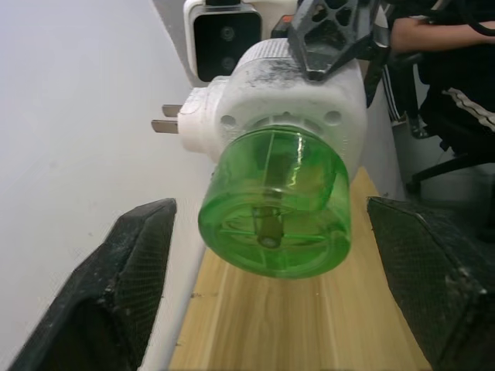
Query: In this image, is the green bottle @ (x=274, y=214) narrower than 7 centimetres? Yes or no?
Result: yes
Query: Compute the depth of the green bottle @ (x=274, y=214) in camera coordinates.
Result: The estimated depth of the green bottle @ (x=274, y=214) from the camera is 8.7 centimetres.
